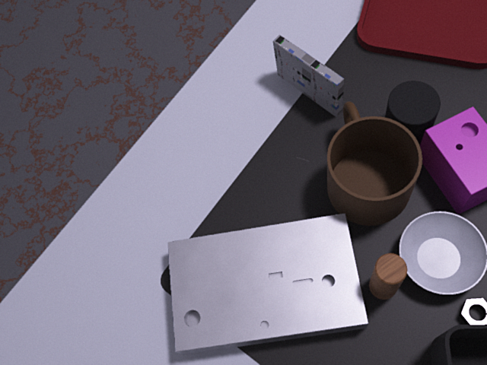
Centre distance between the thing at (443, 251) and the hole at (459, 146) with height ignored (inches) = 3.9
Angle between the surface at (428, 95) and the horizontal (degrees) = 0
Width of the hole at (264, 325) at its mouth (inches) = 0.3
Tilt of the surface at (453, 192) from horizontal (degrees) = 90
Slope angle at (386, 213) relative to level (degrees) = 90
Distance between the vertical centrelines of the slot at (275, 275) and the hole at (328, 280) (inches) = 2.1
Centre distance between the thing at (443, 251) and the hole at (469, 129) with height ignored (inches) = 4.7
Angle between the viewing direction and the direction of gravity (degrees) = 23
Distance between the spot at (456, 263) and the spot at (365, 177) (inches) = 5.1
